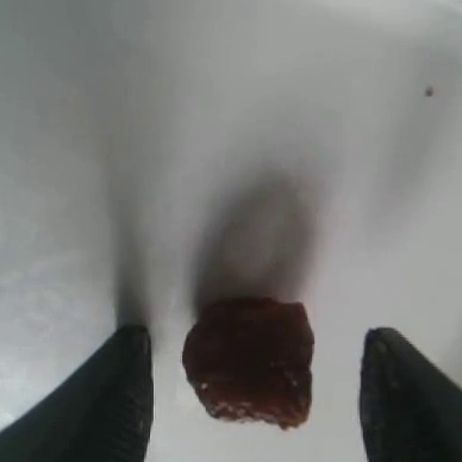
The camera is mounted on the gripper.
Is the white tray near <436, 95> located on the left relative to the gripper in this image?
no
To have my jaws aim straight at the white tray near <436, 95>, which way in my camera view: up or down? Answer in a sentence.
Nudge it up.
How far ahead of the fingertips, in the direction they point, is the white tray near <436, 95>? Give it in inches. Tell me briefly.
Around 0.5 inches to go.
